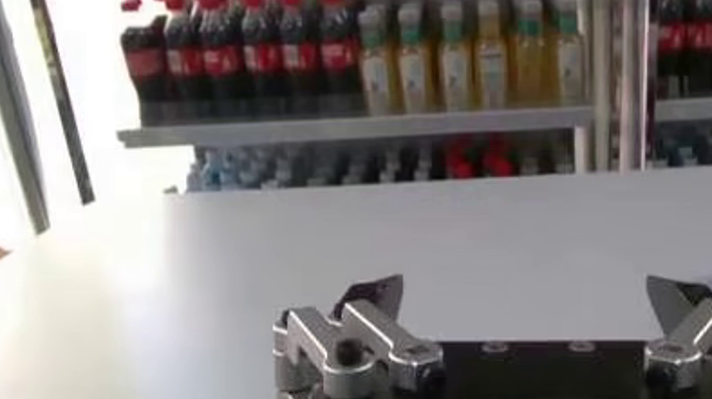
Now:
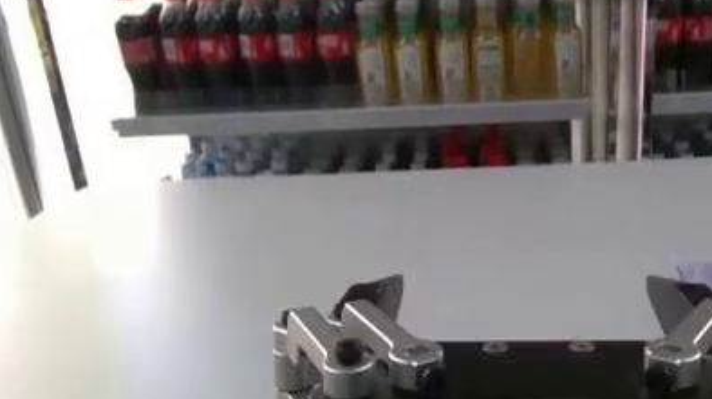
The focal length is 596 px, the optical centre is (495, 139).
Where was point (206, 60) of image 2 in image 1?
[211, 71]
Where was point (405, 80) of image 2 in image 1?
[409, 89]
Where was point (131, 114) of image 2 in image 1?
[136, 125]
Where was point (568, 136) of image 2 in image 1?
[571, 143]
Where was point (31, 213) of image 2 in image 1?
[38, 228]
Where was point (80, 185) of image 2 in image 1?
[87, 198]
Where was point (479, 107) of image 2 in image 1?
[483, 115]
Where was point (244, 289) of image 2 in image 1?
[253, 304]
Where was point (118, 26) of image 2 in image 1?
[123, 38]
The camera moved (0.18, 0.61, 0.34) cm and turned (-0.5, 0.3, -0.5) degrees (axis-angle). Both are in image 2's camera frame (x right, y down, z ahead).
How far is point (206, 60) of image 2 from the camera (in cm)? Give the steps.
Match in image 1: (211, 71)
Lens distortion: small
Corrected for the turn = (211, 71) rotated by (0.5, -0.3, 0.5) degrees = (207, 63)
Shift in y = 63 − 60 = 3 px, too small to triangulate
Estimated depth ≈ 108.9 cm
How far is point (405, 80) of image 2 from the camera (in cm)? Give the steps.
Match in image 1: (409, 89)
Lens distortion: small
Corrected for the turn = (409, 89) rotated by (0.5, -0.3, 0.5) degrees = (406, 83)
Shift in y = 83 − 80 = 3 px, too small to triangulate
Estimated depth ≈ 112.4 cm
